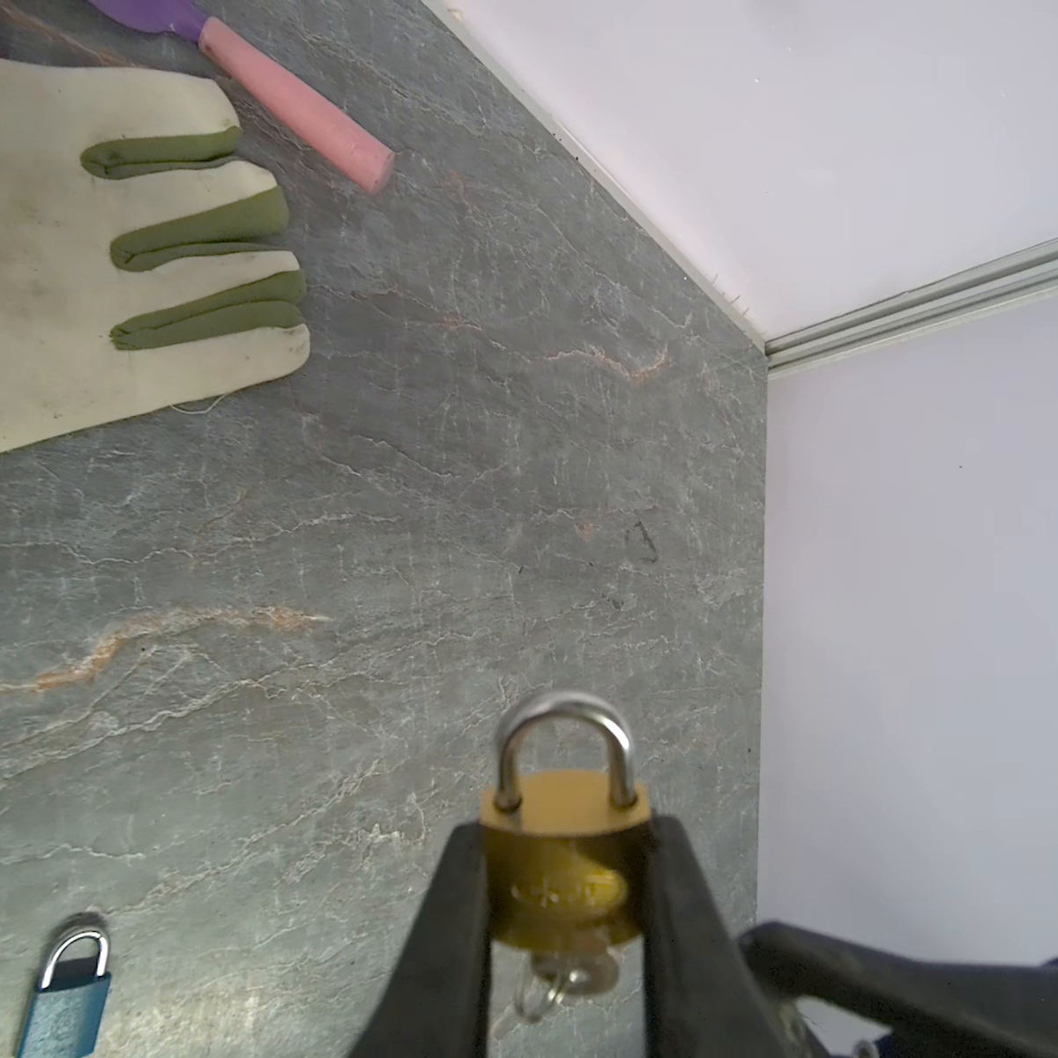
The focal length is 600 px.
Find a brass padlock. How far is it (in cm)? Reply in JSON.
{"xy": [562, 821], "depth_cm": 8.5}
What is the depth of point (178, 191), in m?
0.280
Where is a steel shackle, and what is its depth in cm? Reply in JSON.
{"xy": [510, 733], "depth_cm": 8.4}
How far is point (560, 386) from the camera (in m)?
0.477
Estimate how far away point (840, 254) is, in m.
0.650
